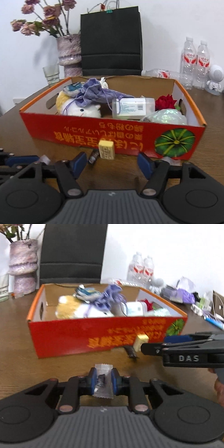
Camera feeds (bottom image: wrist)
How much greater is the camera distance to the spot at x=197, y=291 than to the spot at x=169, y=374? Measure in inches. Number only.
25.7
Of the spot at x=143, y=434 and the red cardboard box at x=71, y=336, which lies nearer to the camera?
spot at x=143, y=434
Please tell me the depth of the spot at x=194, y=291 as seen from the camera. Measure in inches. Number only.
33.7
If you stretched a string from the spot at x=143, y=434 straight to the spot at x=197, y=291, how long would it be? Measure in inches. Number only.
45.6
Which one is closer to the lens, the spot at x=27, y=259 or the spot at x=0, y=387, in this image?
spot at x=0, y=387
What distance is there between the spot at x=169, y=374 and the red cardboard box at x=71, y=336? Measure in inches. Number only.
7.1
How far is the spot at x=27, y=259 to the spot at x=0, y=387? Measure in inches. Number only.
18.5
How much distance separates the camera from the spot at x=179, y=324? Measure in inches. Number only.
10.9
